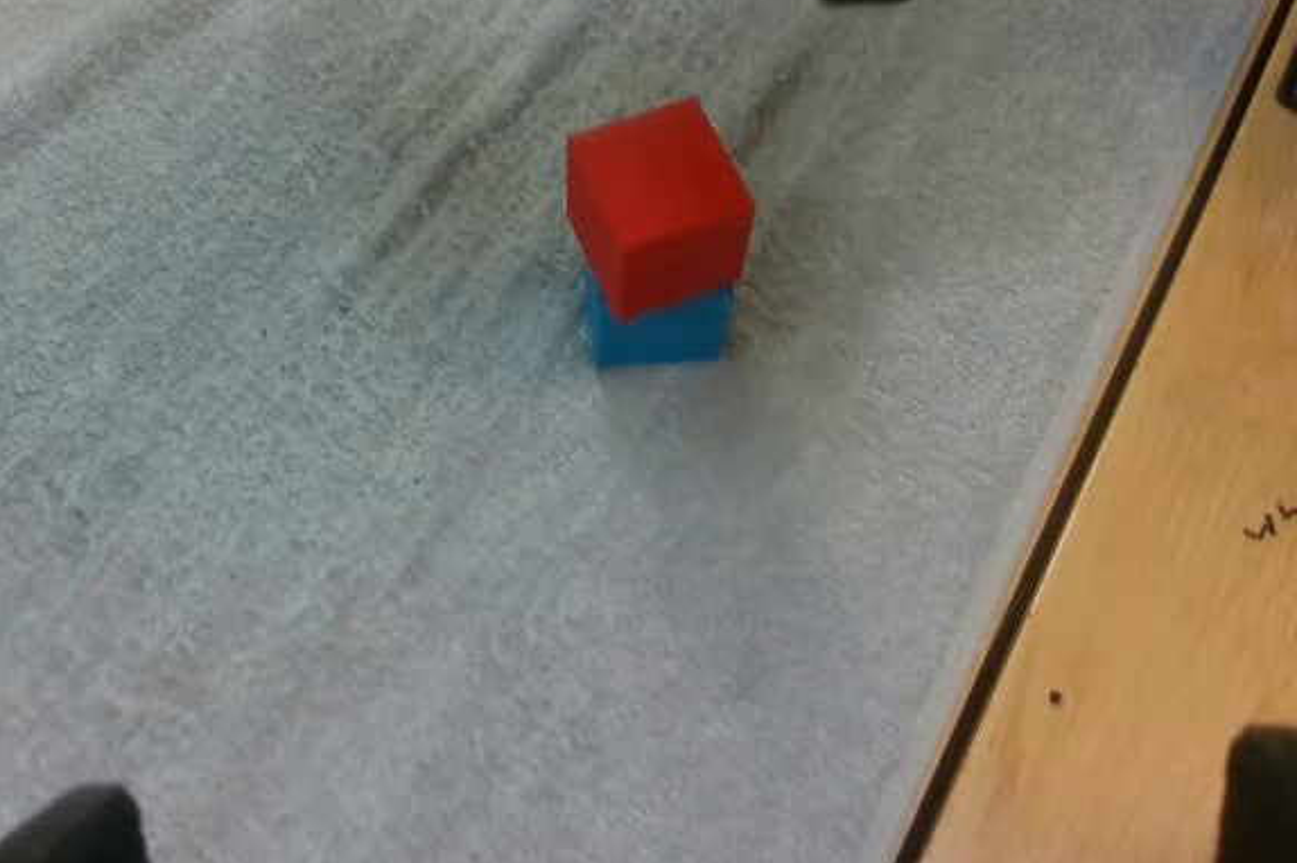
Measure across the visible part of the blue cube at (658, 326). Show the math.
Physical size ≈ 4.6 cm
Endpoints: (587, 317), (726, 335)
Size in pixels = √((726 − 587)² + (335 − 317)²) = 140 px
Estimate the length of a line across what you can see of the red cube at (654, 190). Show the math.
Physical size ≈ 5.6 cm
Endpoints: (630, 118), (690, 298)
Size in pixels = √((690 − 630)² + (298 − 118)²) = 190 px
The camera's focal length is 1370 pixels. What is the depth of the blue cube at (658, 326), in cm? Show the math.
Depth = focal length × physical size / size in pixels = 1370 × 4.6 / 140 = 45.0 cm
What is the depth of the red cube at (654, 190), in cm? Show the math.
Depth = focal length × physical size / size in pixels = 1370 × 5.6 / 190 = 40.4 cm
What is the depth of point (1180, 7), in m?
0.559
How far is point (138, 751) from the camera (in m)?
0.388
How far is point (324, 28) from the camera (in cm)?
55.9
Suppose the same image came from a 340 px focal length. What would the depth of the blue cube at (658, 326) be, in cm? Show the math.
Depth = focal length × physical size / size in pixels = 340 × 4.6 / 140 = 11.2 cm
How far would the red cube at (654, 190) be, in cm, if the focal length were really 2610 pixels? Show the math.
Depth = focal length × physical size / size in pixels = 2610 × 5.6 / 190 = 76.9 cm
